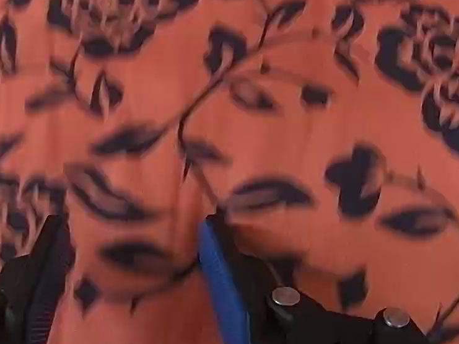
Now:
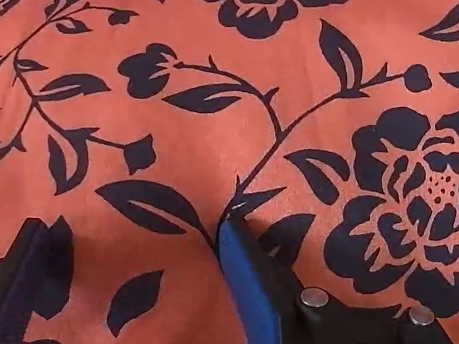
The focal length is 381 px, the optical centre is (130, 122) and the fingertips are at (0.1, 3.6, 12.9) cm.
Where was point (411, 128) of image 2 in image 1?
out of view
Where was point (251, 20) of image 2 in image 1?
[455, 131]
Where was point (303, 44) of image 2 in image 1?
out of view
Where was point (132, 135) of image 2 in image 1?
[346, 267]
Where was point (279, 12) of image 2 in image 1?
out of view
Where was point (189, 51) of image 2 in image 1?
[399, 161]
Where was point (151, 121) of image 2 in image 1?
[364, 249]
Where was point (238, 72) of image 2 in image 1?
[446, 196]
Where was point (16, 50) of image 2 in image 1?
[178, 122]
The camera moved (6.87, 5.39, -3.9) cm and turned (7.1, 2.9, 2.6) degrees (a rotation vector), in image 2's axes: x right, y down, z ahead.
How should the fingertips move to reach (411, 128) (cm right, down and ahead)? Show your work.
Same point in image 1: out of view, so can't triangulate
Estimated depth ≈ 10.5 cm
Right of the camera ≈ 9.6 cm
Down from the camera ≈ 0.2 cm
From the fingertips = (right, down, depth) - fingertips = (9.6, 0.2, 10.5) - (0.1, 3.6, 12.9) = (9.5, -3.4, -2.4) cm
Between the fingers? no
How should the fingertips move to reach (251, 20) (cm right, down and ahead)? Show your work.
Same point in image 1: (455, 131)
Lens distortion: too large to triangulate
Estimated depth ≈ 15.0 cm
Right of the camera ≈ 5.1 cm
Down from the camera ≈ -4.3 cm
From the fingertips = (right, down, depth) - fingertips = (5.1, -4.3, 15.0) - (0.1, 3.6, 12.9) = (5.0, -7.9, 2.1) cm
Between the fingers? no
